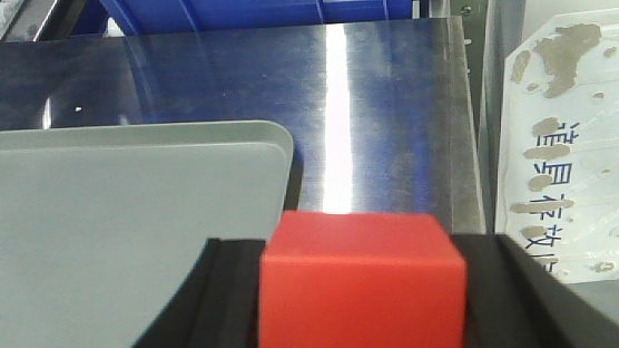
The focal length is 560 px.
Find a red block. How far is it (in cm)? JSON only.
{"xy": [357, 315], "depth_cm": 8.6}
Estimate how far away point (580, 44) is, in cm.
75.6
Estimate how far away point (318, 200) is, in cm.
38.2
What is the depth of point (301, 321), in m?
0.086
